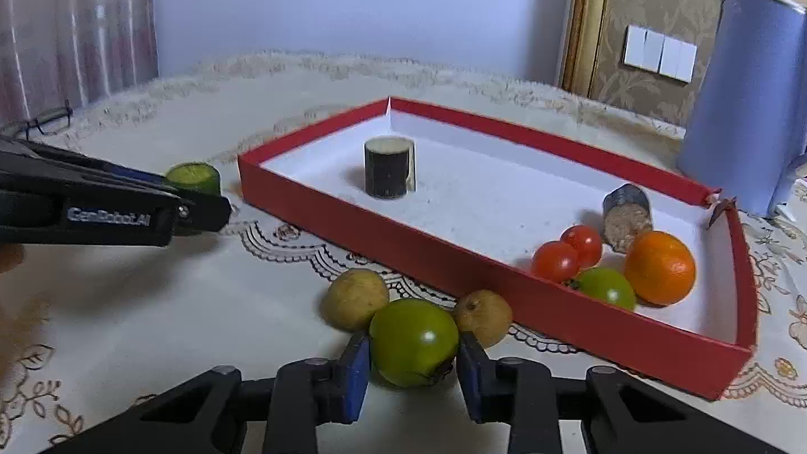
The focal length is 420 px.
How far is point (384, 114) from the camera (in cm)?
38.7
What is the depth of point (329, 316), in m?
0.195
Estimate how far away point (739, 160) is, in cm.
32.2
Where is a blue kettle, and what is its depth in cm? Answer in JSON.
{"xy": [750, 118], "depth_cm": 30.0}
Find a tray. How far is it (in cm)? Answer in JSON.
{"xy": [500, 189], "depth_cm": 30.7}
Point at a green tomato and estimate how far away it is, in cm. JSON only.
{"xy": [413, 334], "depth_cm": 13.2}
